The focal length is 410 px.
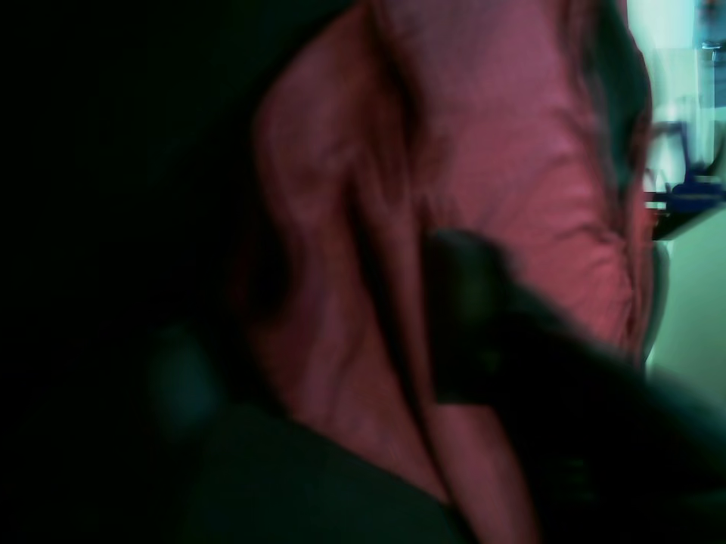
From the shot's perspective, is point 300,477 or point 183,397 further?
point 300,477

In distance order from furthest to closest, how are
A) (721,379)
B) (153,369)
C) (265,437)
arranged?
1. (721,379)
2. (265,437)
3. (153,369)

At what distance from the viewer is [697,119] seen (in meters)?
0.601

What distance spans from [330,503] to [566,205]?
0.272m

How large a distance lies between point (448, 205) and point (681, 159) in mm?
583

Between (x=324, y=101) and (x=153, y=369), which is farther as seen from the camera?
(x=324, y=101)

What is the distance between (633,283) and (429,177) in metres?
0.436

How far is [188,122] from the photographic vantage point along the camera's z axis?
10.2 cm

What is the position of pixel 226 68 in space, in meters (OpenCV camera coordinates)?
(-0.037, -0.054, 0.109)

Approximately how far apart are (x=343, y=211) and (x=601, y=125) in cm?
33.0

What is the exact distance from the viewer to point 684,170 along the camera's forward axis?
583 mm

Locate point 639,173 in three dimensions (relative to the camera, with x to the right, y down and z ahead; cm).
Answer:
(30.4, -10.9, 46.3)

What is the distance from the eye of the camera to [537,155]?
0.266m

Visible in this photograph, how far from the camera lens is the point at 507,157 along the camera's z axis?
0.235m

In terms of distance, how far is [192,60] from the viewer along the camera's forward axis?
0.335 feet

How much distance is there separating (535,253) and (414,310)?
0.506 ft

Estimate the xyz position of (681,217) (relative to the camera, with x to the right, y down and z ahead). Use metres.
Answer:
(0.438, -0.074, 0.579)

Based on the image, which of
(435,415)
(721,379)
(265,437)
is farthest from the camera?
(721,379)

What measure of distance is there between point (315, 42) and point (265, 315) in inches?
3.35

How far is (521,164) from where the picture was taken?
25.0 centimetres

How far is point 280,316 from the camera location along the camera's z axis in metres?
0.124

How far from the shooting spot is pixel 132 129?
93mm
